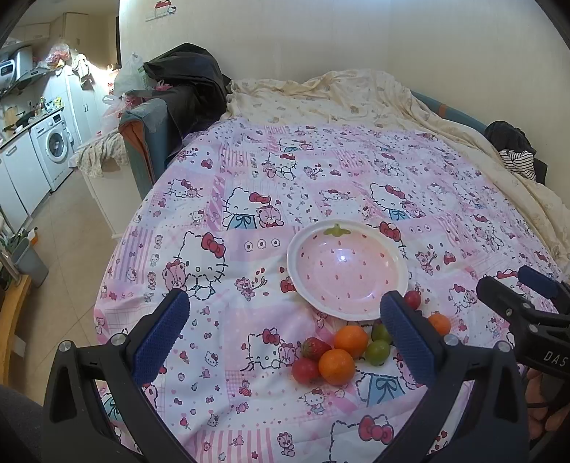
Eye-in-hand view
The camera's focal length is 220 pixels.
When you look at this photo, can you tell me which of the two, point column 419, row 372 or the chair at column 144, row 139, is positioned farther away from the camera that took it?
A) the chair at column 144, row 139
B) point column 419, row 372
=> A) the chair at column 144, row 139
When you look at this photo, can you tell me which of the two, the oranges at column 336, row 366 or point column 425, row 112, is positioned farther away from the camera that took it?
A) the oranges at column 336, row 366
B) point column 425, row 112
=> B) point column 425, row 112
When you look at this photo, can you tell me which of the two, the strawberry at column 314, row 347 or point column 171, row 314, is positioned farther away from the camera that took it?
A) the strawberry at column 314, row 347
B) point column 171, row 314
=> A) the strawberry at column 314, row 347
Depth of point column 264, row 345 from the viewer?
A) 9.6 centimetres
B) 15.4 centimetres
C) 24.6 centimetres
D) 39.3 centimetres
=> C) 24.6 centimetres
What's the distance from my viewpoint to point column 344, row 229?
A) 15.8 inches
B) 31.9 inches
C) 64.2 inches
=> A) 15.8 inches
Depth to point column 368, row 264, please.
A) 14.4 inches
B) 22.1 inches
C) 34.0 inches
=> A) 14.4 inches
